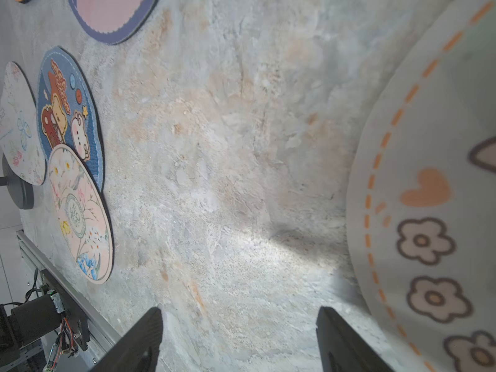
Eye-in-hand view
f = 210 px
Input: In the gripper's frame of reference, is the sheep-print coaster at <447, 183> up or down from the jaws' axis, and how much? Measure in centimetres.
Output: 5.7 centimetres up relative to the gripper axis.
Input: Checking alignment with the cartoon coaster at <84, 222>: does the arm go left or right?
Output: Easy: left.
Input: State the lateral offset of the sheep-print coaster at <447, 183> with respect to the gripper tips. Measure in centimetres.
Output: Close to 7.5 centimetres to the right.
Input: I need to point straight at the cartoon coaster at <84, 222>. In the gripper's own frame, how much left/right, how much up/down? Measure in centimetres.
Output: Move the gripper 21.1 centimetres to the left and 6.8 centimetres down.
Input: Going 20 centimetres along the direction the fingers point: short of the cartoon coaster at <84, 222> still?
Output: No.
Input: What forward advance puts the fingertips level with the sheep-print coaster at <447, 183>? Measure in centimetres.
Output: I'd say 0.7 centimetres.
